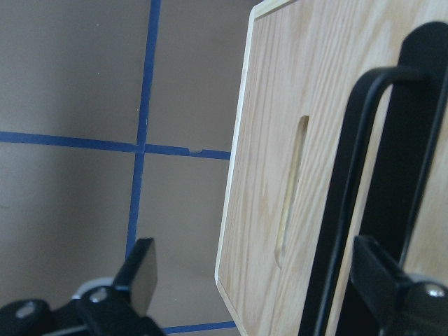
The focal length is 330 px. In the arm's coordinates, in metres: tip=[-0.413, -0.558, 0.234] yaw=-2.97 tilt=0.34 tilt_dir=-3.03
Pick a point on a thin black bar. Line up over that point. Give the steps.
Thin black bar: pixel (343, 211)
Where the gripper would land: (175, 157)
Gap right in the picture ≈ 0.033 m
Gap up in the picture ≈ 0.022 m, after correcting for the viewing angle (in raw pixels, the point is below the landing spot)
Picture right, in the arm's axes = (cos(yaw), sin(yaw)) = (cos(-2.97), sin(-2.97)) = (-0.985, -0.171)
Picture up, in the arm's axes = (-sin(yaw), cos(yaw)) = (0.171, -0.985)
Move = gap right × picture right + gap up × picture up = 0.033 × (-0.985, -0.171) + 0.022 × (0.171, -0.985) = (-0.029, -0.027) m
Target = tip + move = (-0.413, -0.558) + (-0.029, -0.027) = (-0.442, -0.585) m
Distance to move = √((-0.029)² + (-0.027)²) = 0.040 m
Lined up before moving (within 0.02 m)? 0.040 ≥ 0.02, so no
